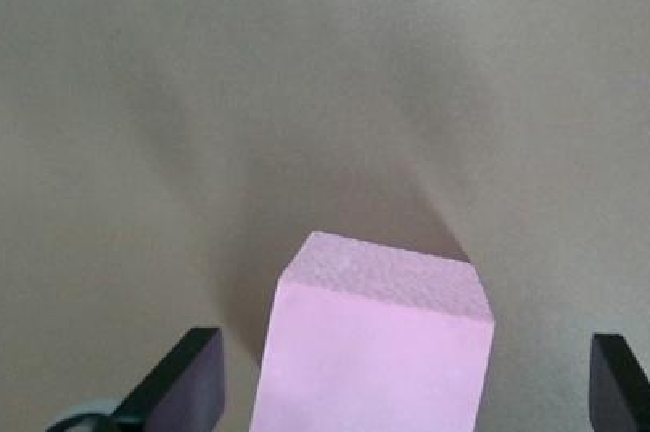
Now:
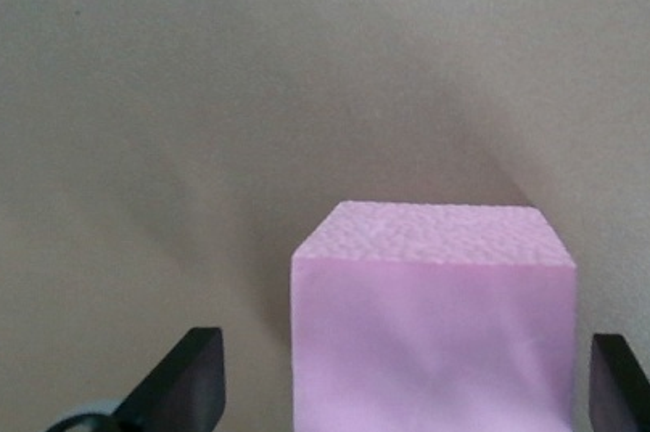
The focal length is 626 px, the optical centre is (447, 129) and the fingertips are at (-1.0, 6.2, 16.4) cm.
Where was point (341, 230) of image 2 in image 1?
[315, 261]
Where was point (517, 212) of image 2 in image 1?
[456, 266]
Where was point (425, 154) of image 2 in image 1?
[389, 204]
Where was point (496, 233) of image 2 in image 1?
[438, 284]
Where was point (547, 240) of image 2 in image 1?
[477, 297]
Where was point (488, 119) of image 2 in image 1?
[446, 185]
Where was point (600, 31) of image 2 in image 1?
[549, 131]
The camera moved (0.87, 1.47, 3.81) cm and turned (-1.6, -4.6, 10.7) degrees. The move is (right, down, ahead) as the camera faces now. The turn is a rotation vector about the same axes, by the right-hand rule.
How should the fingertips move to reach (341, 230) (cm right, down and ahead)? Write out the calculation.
In image 1: (315, 261)
Lens distortion: small
Without the rotation = (315, 261) rotated by (1.6, 4.6, -10.7) degrees = (392, 259)
Parallax in x = 392 - 341 = 51 px
Pixels from centre = 392 - 447 = -55 px
Depth = (focal length · move right - pixels from centre · move ahead) / parallax = (626 · 0.87 - (-55) · 3.81) / 51 = (544.62 - (-209.55)) / 51 = 754.17 / 51 = 14.8 cm
Right of the camera = (x - centre x) · depth / focal length = (341 - 447) · 14.8 / 626 = -2.5 cm
Down from the camera = (y - centre y) · depth / focal length = (230 - 129) · 14.8 / 626 = 2.4 cm
From the fingertips = (right, down, depth) - fingertips = (-2.5, 2.4, 14.8) - (-1.0, 6.2, 16.4) = (-1.5, -3.8, -1.6) cm
Between the fingers? no
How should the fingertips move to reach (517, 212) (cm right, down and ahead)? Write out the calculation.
In image 1: (456, 266)
Lens distortion: small
Without the rotation = (456, 266) rotated by (1.6, 4.6, -10.7) degrees = (530, 240)
Parallax in y = 240 - 212 = 28 px
Pixels from centre = 240 - 129 = 111 px
Depth = (focal length · move down - pixels from centre · move ahead) / parallax = (626 · 1.47 - 111 · 3.81) / 28 = (920.22 - 422.91) / 28 = 497.31 / 28 = 17.8 cm
Right of the camera = (x - centre x) · depth / focal length = (517 - 447) · 17.8 / 626 = 2.0 cm
Down from the camera = (y - centre y) · depth / focal length = (212 - 129) · 17.8 / 626 = 2.4 cm
From the fingertips = (right, down, depth) - fingertips = (2.0, 2.4, 17.8) - (-1.0, 6.2, 16.4) = (3.0, -3.8, 1.4) cm
Between the fingers? no
